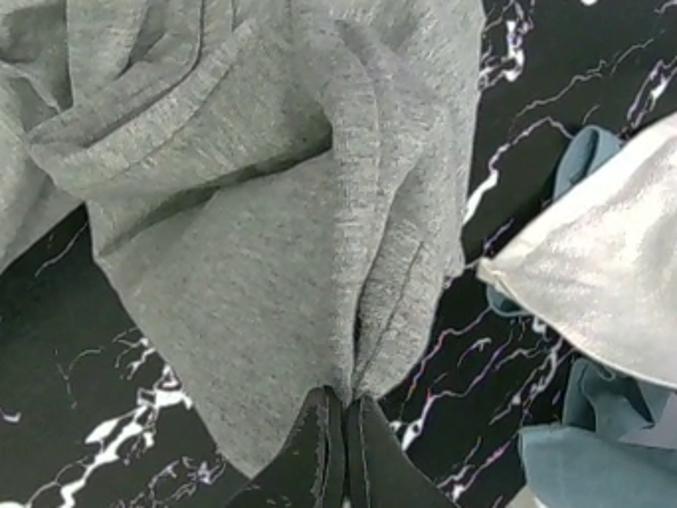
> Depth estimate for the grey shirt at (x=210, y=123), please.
194 mm
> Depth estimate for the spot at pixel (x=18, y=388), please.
323 mm
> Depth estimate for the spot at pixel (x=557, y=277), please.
426 mm
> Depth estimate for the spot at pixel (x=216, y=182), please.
198 mm
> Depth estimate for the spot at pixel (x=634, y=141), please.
486 mm
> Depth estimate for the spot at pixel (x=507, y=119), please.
435 mm
